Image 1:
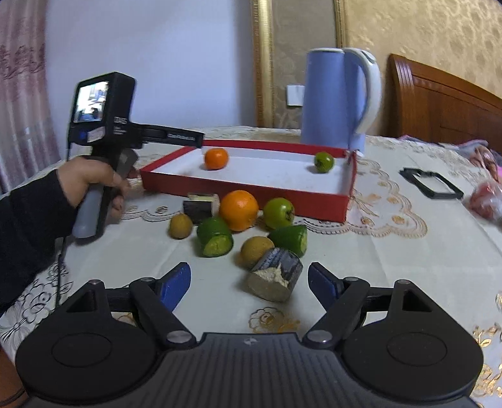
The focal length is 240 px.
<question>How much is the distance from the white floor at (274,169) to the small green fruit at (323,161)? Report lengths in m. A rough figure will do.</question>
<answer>0.09 meters</answer>
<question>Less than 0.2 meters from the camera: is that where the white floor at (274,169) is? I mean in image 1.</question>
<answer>nope</answer>
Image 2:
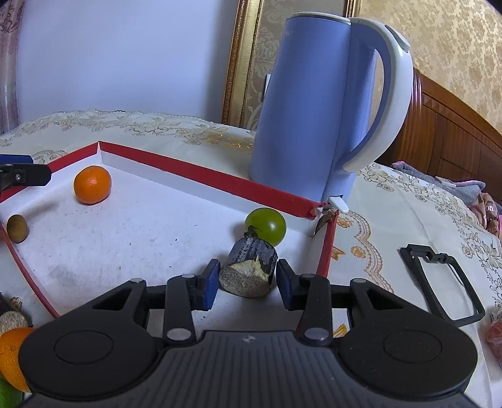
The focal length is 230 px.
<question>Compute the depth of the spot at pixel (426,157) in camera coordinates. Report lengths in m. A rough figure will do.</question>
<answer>0.74 meters</answer>
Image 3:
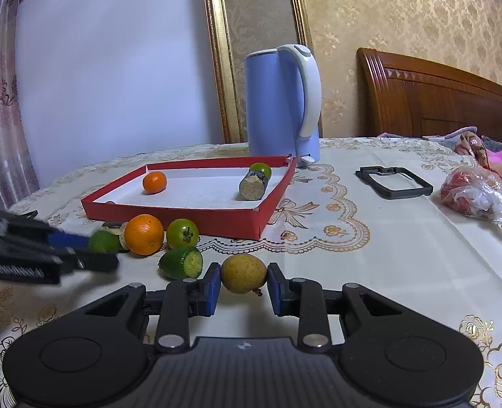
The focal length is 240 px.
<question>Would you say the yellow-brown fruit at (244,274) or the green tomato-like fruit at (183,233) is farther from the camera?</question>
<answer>the green tomato-like fruit</answer>
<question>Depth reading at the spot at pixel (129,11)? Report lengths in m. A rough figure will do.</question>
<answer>0.81 meters</answer>
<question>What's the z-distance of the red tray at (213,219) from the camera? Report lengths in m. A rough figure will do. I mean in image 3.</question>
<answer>0.25 meters</answer>
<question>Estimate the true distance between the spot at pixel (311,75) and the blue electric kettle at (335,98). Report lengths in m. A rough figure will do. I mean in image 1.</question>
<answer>0.07 meters</answer>
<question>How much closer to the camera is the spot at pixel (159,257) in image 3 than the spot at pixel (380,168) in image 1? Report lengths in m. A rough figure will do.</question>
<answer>0.18 meters</answer>
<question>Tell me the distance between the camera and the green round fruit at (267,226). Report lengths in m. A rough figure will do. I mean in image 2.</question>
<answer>0.18 meters</answer>
